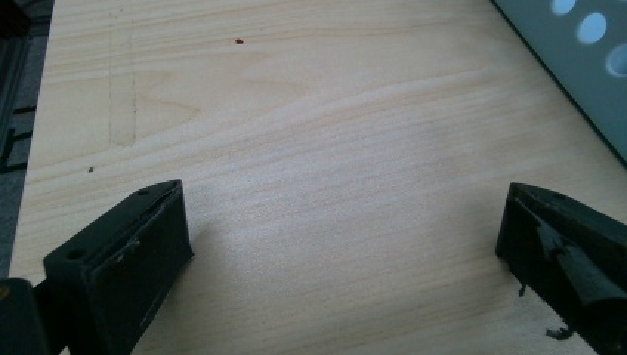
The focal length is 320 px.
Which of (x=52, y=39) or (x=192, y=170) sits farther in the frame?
(x=52, y=39)

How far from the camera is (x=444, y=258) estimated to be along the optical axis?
0.094 metres

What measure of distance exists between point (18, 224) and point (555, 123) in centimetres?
17.9

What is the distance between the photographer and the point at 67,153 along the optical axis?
0.362 ft

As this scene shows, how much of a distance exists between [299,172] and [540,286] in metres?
0.071

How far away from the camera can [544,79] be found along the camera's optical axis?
12.6 cm

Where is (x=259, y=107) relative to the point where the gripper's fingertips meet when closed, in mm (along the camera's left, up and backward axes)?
(30, 33, -7)

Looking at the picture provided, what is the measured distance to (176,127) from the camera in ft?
0.377

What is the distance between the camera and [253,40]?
13.5 cm

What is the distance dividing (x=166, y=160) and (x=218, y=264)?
41mm

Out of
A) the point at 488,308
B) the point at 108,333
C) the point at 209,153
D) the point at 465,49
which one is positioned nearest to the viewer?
the point at 108,333

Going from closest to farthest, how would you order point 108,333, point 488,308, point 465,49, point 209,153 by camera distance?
point 108,333, point 488,308, point 209,153, point 465,49

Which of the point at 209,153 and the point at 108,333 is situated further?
the point at 209,153

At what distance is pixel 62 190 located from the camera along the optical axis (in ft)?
0.342

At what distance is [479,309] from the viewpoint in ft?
0.289

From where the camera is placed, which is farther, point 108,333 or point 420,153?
point 420,153

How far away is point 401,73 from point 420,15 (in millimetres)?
37

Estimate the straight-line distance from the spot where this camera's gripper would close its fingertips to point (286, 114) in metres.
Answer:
0.036

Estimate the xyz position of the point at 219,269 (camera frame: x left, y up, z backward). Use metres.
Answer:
(0.027, -0.027, -0.093)

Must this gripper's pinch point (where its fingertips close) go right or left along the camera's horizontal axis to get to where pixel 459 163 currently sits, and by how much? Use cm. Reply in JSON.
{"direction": "right", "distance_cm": 3.9}

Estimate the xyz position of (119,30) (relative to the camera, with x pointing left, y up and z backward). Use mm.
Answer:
(84, 64, -138)

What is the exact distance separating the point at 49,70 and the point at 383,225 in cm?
14.3

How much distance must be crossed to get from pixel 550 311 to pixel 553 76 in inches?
3.61

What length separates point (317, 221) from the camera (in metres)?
0.099

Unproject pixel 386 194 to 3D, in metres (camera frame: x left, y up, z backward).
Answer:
(-0.024, -0.006, -0.104)

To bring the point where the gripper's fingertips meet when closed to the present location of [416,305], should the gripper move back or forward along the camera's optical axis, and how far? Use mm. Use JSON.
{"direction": "back", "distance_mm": 24}

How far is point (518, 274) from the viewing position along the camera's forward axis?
0.265 ft
